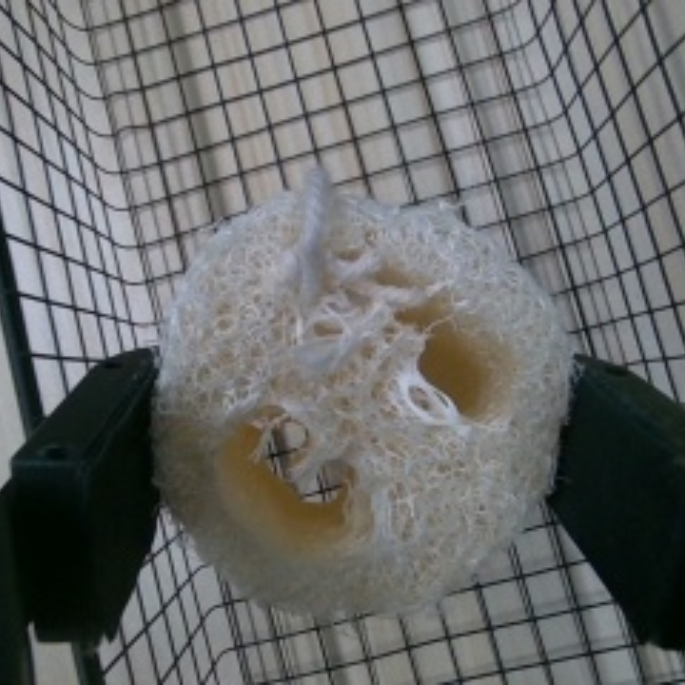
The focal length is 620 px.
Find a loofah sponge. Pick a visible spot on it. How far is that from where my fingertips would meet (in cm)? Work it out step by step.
Where the fingertips would meet: pixel (342, 378), depth: about 11.2 cm
Loofah sponge: pixel (363, 389), depth: about 8.1 cm
Ahead = object depth - fingertip depth = 8.1 - 11.2 = -3.1 cm
Right of the fingertips: about 0.0 cm
Down from the fingertips: about 0.0 cm
Straight-line distance = sqrt(ahead^2 + right^2 + down^2) = sqrt((-3.1)^2 + 0.0^2 + 0.0^2) = 3.1 cm
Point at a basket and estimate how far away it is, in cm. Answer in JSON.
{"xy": [543, 115], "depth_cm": 19.5}
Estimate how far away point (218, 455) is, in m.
0.083
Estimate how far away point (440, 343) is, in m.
0.084
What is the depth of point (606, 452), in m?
0.079
